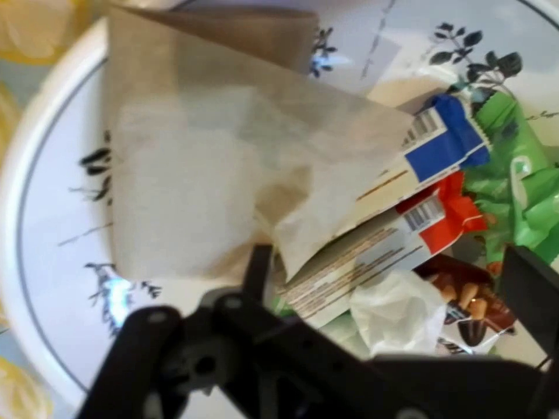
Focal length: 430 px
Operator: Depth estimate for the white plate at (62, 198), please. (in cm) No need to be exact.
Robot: 21 cm
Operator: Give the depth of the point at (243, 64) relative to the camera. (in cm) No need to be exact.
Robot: 16 cm
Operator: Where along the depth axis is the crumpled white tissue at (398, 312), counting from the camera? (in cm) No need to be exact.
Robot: 23 cm
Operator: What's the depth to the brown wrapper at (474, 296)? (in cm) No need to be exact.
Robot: 27 cm
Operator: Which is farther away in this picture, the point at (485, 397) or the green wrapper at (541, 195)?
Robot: The green wrapper at (541, 195)
